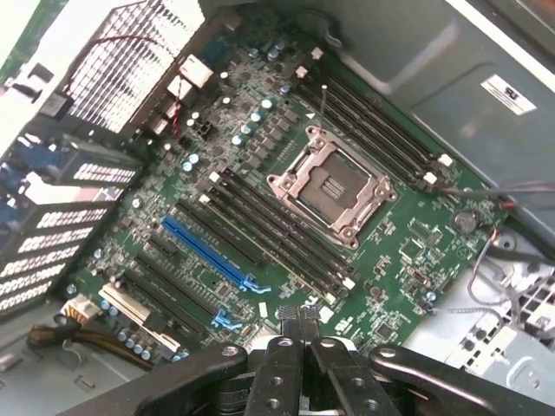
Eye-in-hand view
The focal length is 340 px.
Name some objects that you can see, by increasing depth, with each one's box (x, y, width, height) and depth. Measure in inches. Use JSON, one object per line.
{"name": "gray cable", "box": [440, 183, 115, 14], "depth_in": 8.7}
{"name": "red wire", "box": [172, 75, 11, 64], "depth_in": 10.7}
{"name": "blue expansion slot", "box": [161, 217, 110, 77], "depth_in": 11.8}
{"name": "black memory slot", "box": [176, 198, 86, 68], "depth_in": 11.8}
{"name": "black memory slot", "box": [148, 234, 31, 23], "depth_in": 11.8}
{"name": "black memory slot", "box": [318, 68, 115, 94], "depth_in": 11.9}
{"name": "black memory slot", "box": [135, 251, 82, 67], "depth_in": 11.9}
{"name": "black memory slot", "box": [122, 270, 82, 64], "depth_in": 12.0}
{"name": "black memory slot", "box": [297, 84, 118, 100], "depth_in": 12.0}
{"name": "black memory slot", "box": [220, 168, 136, 108], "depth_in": 12.1}
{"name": "green computer motherboard", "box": [70, 6, 433, 346], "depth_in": 12.2}
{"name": "black memory slot", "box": [207, 188, 140, 109], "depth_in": 12.2}

